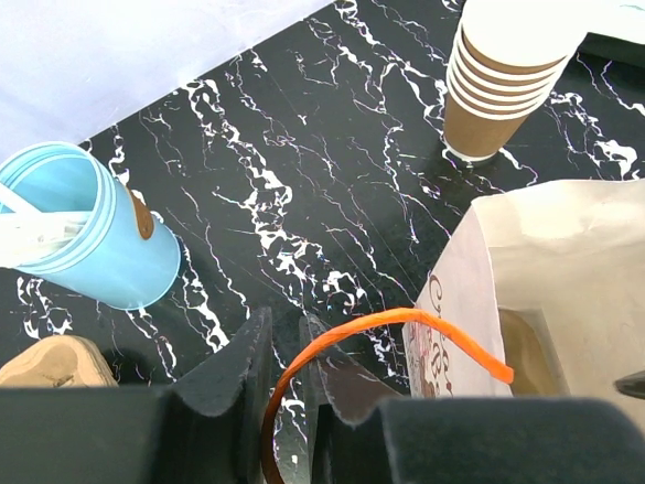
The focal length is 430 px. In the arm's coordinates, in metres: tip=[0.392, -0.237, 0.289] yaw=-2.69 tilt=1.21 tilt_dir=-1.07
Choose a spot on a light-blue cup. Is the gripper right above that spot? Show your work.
Light-blue cup: at (121, 267)
Spot straight below the gripper: (329, 386)
Offset right in the picture ≈ -0.174 m
Offset up in the picture ≈ 0.093 m
Picture right, in the arm's axes = (cos(yaw), sin(yaw)) = (cos(-2.69), sin(-2.69)) = (-0.900, -0.436)
Picture up, in the arm's axes = (-sin(yaw), cos(yaw)) = (0.436, -0.900)
Move = offset right × picture right + offset up × picture up = -0.174 × (-0.900, -0.436) + 0.093 × (0.436, -0.900) = (0.197, -0.008) m
New position = tip + move = (0.392, -0.237) + (0.197, -0.008) = (0.589, -0.245) m
Distance to move = √(0.197² + (-0.008)²) = 0.197 m
Lined up (within 0.02 m)? 0.197 ≥ 0.02, so no
